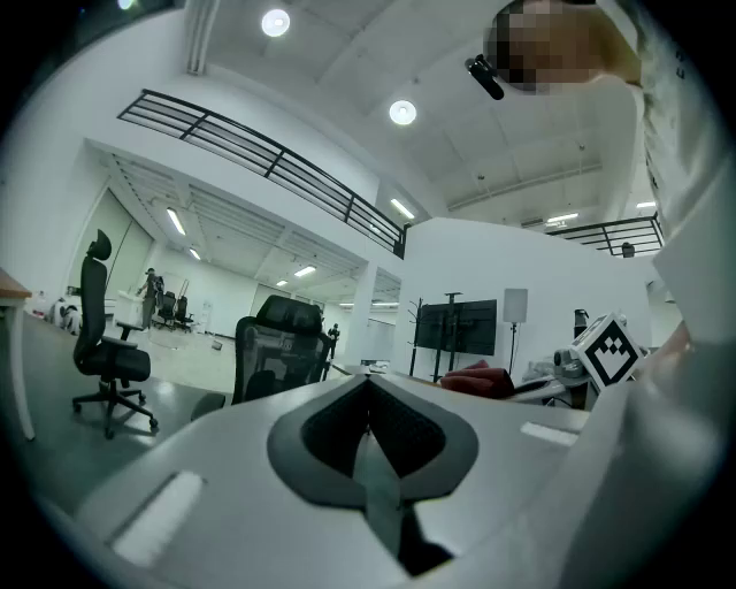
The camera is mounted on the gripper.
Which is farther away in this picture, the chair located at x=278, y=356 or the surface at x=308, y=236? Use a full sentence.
Between the surface at x=308, y=236 and the chair located at x=278, y=356, the one that lies farther from the camera is the surface at x=308, y=236.
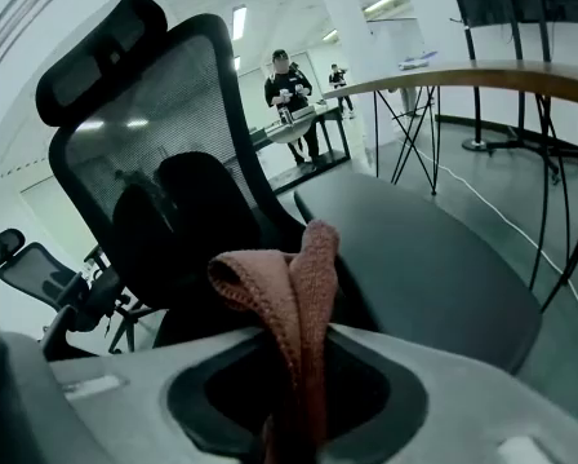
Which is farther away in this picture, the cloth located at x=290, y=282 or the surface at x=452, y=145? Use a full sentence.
Between the surface at x=452, y=145 and the cloth located at x=290, y=282, the one that lies farther from the camera is the surface at x=452, y=145.
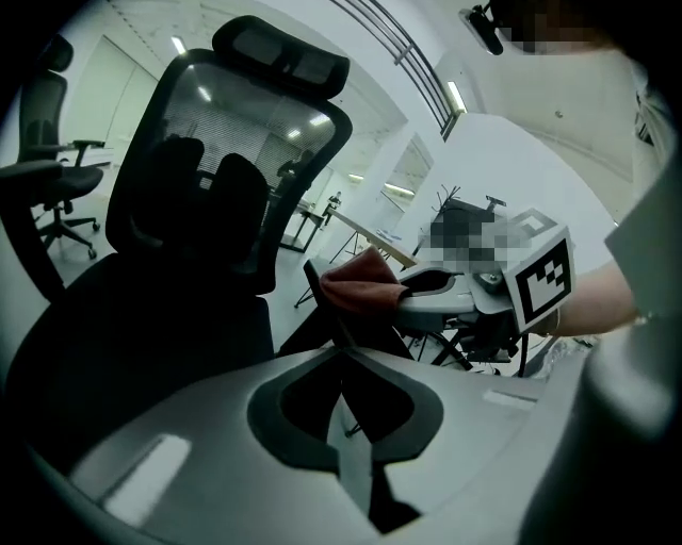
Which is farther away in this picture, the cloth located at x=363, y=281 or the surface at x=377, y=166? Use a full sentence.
Between the surface at x=377, y=166 and the cloth located at x=363, y=281, the one that lies farther from the camera is the surface at x=377, y=166.
